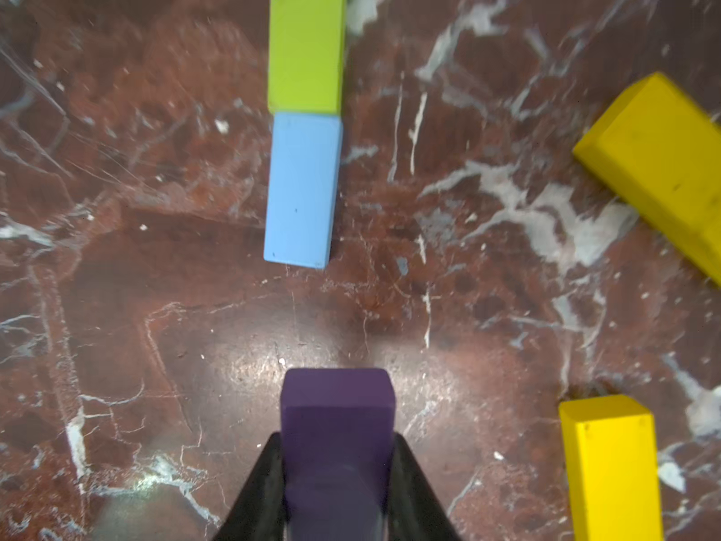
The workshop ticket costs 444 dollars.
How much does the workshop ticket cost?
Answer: The workshop ticket costs 444 dollars.
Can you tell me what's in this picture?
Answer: Colourful rectangular blocks in yellow, green, light blue and purple sit on a reddish-brown marbled surface, with dark gripper fingers around the purple one.
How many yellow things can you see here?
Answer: There are two yellow ones.
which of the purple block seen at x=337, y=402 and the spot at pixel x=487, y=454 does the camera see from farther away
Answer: The spot at pixel x=487, y=454
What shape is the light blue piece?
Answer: A rectangular block
